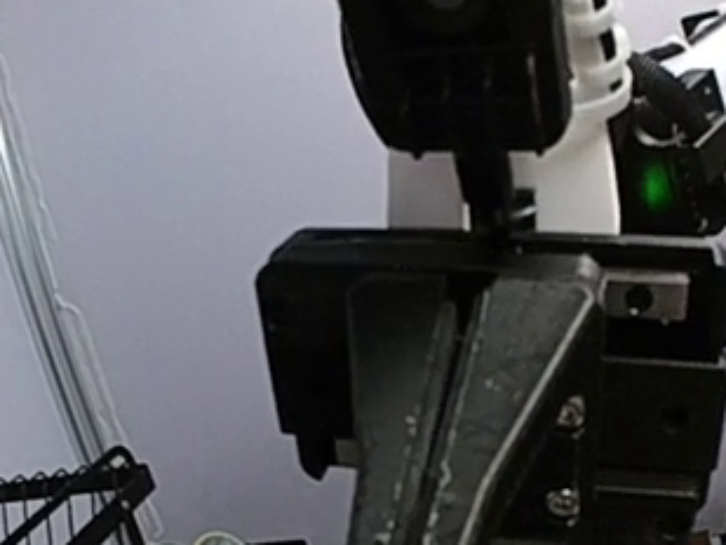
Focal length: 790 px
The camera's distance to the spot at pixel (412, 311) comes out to 14.5 cm.
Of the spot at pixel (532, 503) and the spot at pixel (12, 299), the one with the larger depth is the spot at pixel (12, 299).
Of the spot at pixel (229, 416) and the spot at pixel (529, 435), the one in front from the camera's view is the spot at pixel (529, 435).
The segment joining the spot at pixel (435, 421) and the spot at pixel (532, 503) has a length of 3.5 cm.
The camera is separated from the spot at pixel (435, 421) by 12.4 cm.
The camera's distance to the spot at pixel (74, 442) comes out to 92.4 cm.
